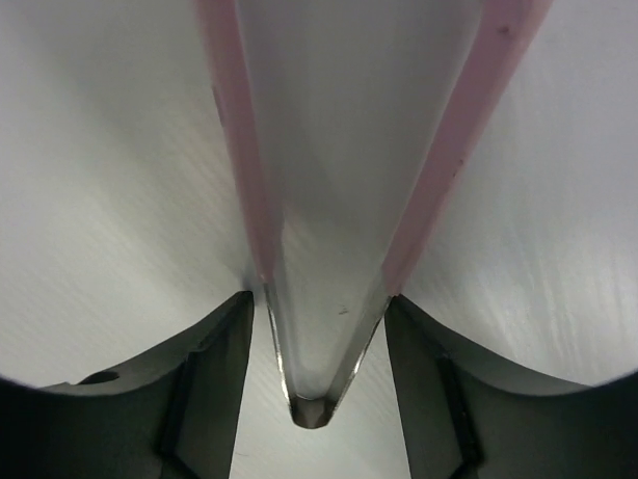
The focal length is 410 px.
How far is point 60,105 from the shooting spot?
11.2 cm

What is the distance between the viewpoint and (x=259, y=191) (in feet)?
0.411

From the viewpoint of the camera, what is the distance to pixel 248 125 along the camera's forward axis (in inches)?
4.49

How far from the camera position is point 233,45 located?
103mm

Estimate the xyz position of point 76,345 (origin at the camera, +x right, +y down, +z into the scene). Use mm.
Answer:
(-100, 44, 166)

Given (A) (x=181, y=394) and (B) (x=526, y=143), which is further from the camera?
(B) (x=526, y=143)

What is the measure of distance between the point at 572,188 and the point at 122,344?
0.567 ft

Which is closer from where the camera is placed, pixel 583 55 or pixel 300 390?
pixel 583 55

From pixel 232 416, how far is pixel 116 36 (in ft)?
0.344

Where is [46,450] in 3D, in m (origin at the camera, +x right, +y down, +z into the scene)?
(-0.029, 0.023, 0.043)

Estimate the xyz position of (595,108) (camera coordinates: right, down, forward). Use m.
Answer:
(0.075, -0.035, 0.109)

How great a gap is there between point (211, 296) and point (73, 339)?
65 mm

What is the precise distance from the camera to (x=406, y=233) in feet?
0.433

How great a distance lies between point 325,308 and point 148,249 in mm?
66

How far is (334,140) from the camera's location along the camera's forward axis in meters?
0.116

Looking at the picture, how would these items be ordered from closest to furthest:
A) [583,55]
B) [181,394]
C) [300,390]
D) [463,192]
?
[181,394]
[583,55]
[463,192]
[300,390]

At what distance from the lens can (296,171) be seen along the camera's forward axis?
12.1 cm

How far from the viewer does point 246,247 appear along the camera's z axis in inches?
5.39

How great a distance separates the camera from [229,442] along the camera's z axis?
110mm

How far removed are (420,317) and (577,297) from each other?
0.238 feet

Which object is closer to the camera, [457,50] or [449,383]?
[449,383]

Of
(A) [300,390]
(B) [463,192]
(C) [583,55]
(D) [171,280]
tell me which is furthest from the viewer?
(A) [300,390]

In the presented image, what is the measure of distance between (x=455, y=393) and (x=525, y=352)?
109 mm
